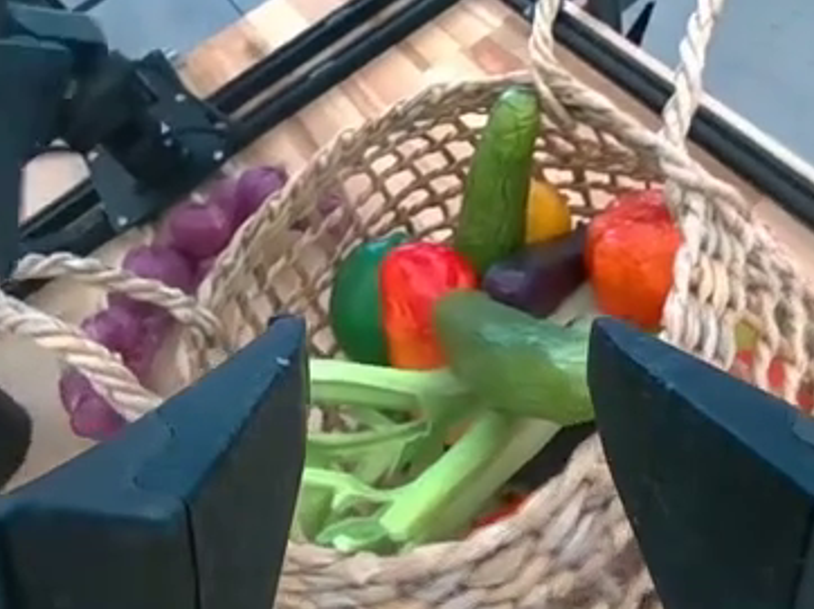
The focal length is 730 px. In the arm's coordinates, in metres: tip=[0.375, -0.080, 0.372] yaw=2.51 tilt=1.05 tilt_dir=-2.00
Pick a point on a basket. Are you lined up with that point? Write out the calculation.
Basket: at (547, 565)
Where the gripper would land if lowered straight down: (585, 566)
Error right in the image ≈ -0.011 m
Error up in the image ≈ 0.000 m
Image right, in the arm's axes = (cos(yaw), sin(yaw)) = (cos(2.51), sin(2.51)) = (-0.807, 0.590)
Image up, in the arm's axes = (-sin(yaw), cos(yaw)) = (-0.590, -0.807)
Move = error right × image right + error up × image up = -0.011 × (-0.807, 0.590) + 0.000 × (-0.590, -0.807) = (0.009, -0.006) m
Goal = tip + move = (0.375, -0.080) + (0.009, -0.006) = (0.384, -0.086) m
Length of the move = √(0.009² + (-0.006)²) = 0.011 m
Lined up (within 0.02 m)? 0.011 < 0.02, so yes
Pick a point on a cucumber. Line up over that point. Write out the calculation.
Cucumber: at (489, 239)
Where the gripper would land if lowered straight down: (585, 566)
Error right in the image ≈ -0.034 m
Error up in the image ≈ 0.188 m
Image right, in the arm's axes = (cos(yaw), sin(yaw)) = (cos(2.51), sin(2.51)) = (-0.807, 0.590)
Image up, in the arm's axes = (-sin(yaw), cos(yaw)) = (-0.590, -0.807)
Move = error right × image right + error up × image up = -0.034 × (-0.807, 0.590) + 0.188 × (-0.590, -0.807) = (-0.083, -0.172) m
Goal = tip + move = (0.375, -0.080) + (-0.083, -0.172) = (0.292, -0.252) m
Length of the move = √((-0.083)² + (-0.172)²) = 0.191 m
Lined up before moving (within 0.02 m)? 0.191 ≥ 0.02, so no
